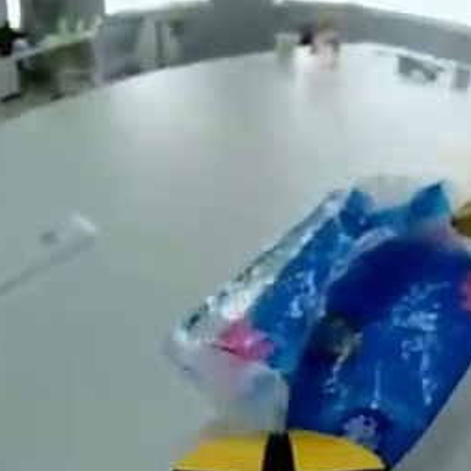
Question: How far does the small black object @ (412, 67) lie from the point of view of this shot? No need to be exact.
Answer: about 1.02 meters

